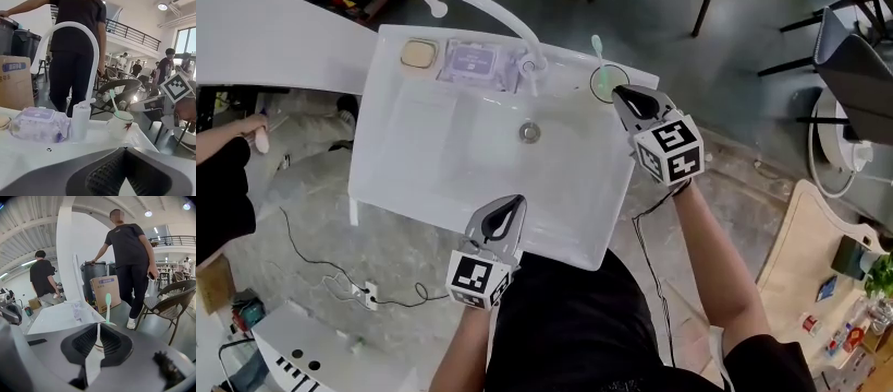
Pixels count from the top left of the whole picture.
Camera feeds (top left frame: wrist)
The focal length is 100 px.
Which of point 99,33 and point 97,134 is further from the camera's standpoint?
point 99,33

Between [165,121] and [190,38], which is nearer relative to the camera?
[165,121]

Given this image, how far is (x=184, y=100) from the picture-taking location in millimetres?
219

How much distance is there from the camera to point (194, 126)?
93.1 cm

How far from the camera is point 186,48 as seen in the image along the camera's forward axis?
4.011 m

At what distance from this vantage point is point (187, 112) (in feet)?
0.712

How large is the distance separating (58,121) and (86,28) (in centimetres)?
28.0

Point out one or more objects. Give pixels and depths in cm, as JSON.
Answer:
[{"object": "cup", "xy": [122, 121], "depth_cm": 33.4}, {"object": "toothbrush", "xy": [113, 102], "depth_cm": 38.9}]

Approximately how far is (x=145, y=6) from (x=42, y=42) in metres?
7.248

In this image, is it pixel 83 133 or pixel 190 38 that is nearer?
pixel 83 133

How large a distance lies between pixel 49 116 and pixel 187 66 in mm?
2426

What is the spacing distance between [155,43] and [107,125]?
23.848 ft

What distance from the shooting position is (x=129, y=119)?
337mm

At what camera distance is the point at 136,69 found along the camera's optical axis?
393.3 centimetres

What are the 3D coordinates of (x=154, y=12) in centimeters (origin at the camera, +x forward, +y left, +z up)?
(459.1, -311.6, 537.0)

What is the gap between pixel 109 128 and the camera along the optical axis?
0.363 meters

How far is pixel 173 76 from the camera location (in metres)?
0.215

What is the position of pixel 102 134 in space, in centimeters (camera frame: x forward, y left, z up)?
(36.9, -1.4, -13.5)
